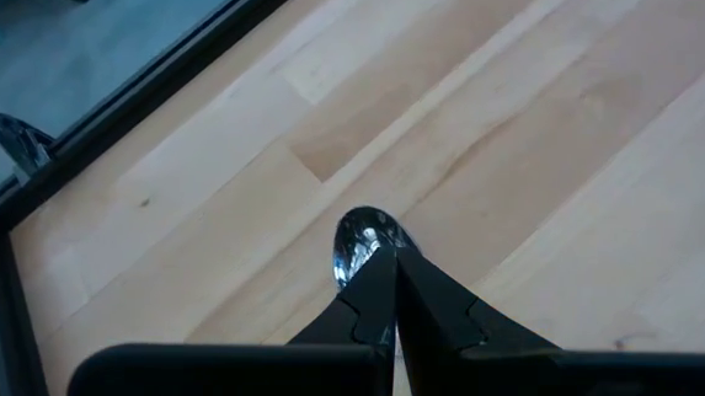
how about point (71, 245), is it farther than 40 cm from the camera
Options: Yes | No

No

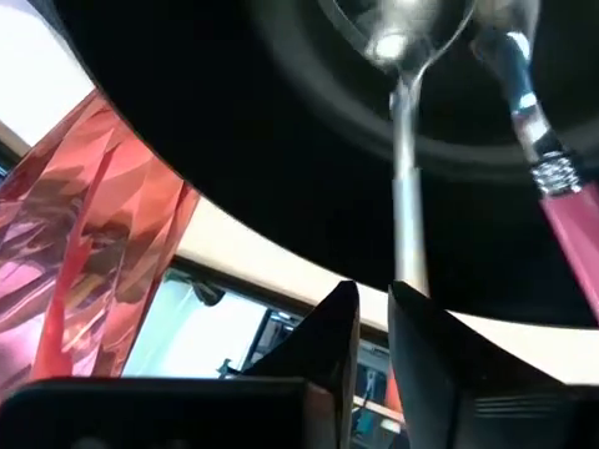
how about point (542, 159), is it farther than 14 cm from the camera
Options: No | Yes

No

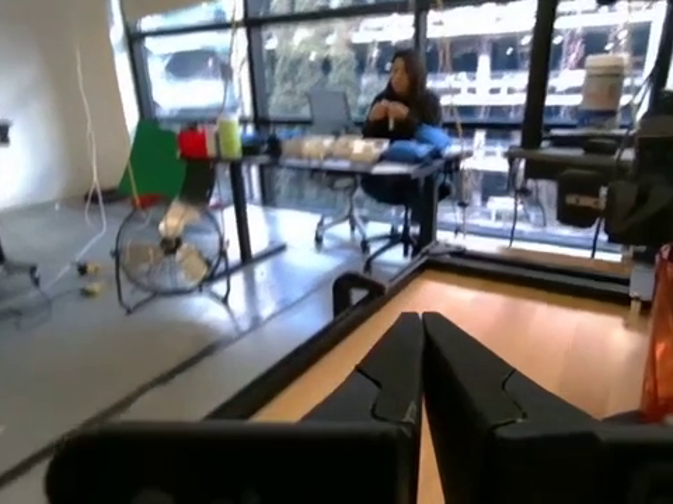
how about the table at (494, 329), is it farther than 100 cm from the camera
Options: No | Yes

No

